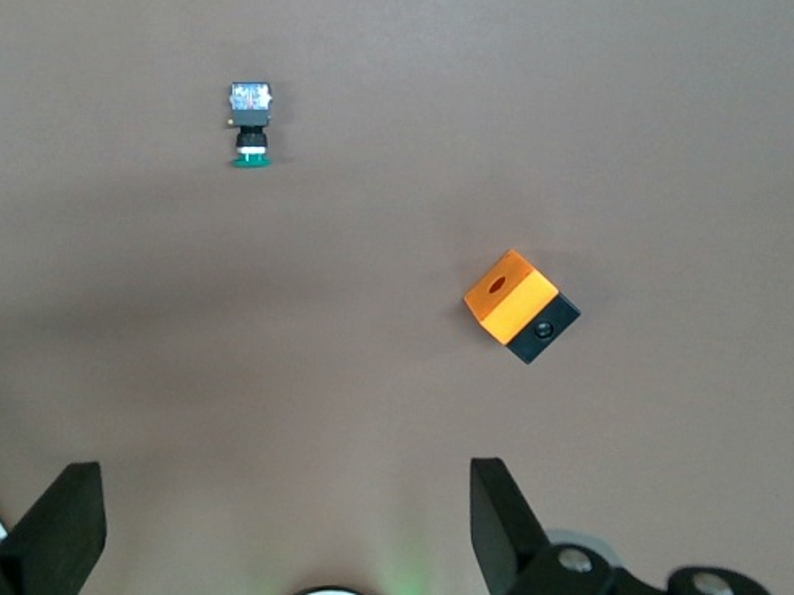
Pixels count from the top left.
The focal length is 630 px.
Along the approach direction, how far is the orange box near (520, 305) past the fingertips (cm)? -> 40.2
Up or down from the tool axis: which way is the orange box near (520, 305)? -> down
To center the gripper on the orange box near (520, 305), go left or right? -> right
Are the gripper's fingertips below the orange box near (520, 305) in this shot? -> yes
